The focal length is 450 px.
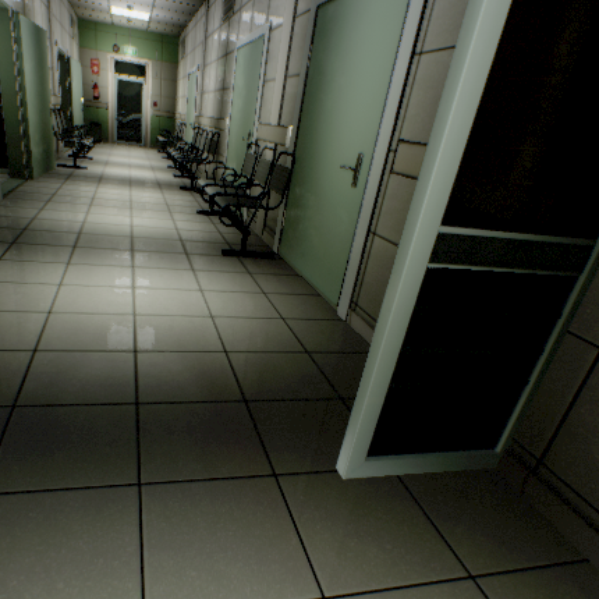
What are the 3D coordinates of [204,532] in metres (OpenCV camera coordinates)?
(-0.30, 0.74, 1.31)

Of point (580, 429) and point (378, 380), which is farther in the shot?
point (580, 429)

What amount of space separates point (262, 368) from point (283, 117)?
3324 mm

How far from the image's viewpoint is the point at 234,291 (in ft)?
11.4

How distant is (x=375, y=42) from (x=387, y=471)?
269 centimetres

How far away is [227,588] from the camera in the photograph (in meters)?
1.15

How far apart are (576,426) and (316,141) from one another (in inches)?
118

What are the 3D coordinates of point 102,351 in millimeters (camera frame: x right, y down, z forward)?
(-1050, 280, 2238)

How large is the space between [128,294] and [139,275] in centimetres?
45

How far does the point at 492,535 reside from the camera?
156cm

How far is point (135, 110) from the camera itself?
1524 centimetres

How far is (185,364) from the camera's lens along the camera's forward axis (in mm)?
2278

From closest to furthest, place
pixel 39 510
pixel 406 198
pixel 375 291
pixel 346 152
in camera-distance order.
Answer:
pixel 39 510 → pixel 406 198 → pixel 375 291 → pixel 346 152

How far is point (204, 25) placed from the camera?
389 inches

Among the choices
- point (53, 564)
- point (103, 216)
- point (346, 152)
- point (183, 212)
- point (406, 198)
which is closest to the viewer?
point (53, 564)

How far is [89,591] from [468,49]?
5.56 ft

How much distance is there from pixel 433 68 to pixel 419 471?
6.74 feet

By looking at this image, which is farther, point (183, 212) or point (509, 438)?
point (183, 212)

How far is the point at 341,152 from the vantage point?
138 inches

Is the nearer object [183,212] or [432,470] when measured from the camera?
[432,470]

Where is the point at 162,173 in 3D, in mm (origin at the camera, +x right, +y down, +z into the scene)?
(-2993, -2652, 9686)

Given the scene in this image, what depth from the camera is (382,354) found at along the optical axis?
1.51 metres

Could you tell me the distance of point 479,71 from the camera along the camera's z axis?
1.27 metres
